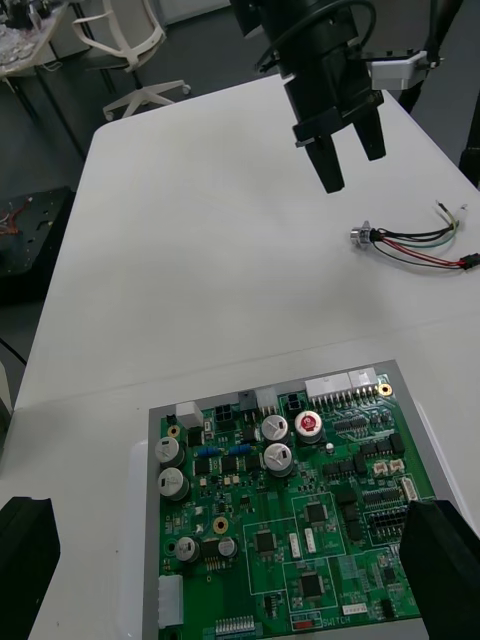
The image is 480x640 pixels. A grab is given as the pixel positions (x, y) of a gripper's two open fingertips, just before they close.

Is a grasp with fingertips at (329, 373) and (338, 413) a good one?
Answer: Yes

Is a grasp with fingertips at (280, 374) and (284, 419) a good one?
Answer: No

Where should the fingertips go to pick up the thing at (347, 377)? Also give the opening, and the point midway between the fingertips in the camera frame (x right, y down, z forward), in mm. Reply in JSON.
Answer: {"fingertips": [[338, 367], [347, 412]], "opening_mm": 36, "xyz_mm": [78, 49, 282]}

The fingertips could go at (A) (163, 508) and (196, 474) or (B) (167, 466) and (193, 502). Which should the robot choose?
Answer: A

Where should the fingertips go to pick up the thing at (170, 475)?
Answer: [[142, 498], [210, 472]]

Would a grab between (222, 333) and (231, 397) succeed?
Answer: No

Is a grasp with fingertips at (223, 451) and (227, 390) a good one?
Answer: Yes

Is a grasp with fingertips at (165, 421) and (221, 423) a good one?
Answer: Yes

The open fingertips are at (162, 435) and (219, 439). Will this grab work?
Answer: No

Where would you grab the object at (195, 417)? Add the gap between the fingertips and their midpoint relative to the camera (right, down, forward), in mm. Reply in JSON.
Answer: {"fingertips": [[185, 442], [203, 399]], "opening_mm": 35, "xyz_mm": [-29, 73, 290]}

